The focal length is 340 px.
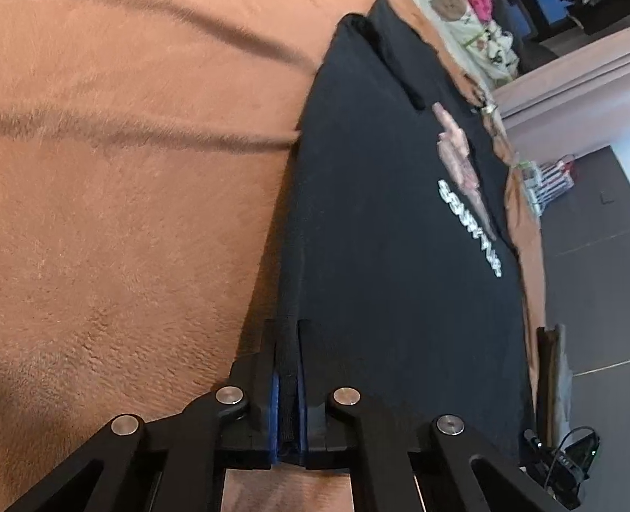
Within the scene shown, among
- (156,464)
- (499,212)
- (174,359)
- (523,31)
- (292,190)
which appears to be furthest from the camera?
(523,31)

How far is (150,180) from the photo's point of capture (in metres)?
0.10

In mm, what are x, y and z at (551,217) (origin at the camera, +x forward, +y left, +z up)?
(1632, -1407, 208)

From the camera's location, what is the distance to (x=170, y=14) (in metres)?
0.12

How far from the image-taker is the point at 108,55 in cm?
9.5

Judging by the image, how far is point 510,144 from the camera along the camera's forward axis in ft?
3.54

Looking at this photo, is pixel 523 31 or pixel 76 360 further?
pixel 523 31

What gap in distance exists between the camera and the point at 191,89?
123mm

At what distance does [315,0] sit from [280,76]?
0.564 ft

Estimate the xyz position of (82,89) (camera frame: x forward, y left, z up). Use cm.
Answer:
(8.6, 7.9, 5.8)

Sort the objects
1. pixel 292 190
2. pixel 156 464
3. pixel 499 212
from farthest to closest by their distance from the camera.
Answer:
pixel 499 212, pixel 292 190, pixel 156 464

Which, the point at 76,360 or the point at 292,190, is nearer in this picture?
the point at 76,360

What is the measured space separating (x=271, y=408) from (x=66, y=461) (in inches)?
1.97

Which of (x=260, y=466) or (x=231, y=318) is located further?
(x=231, y=318)

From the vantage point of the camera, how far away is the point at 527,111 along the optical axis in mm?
1439

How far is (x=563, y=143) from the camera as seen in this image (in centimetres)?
150.5

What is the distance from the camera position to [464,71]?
0.84 meters

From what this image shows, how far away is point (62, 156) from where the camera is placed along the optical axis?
78mm

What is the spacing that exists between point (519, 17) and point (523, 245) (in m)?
2.21

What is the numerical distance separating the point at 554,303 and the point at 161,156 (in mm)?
1919

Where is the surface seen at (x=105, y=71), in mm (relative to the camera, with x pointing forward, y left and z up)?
(93, 76, 69)

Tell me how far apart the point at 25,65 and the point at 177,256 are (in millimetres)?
91

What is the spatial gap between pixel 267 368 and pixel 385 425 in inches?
1.41
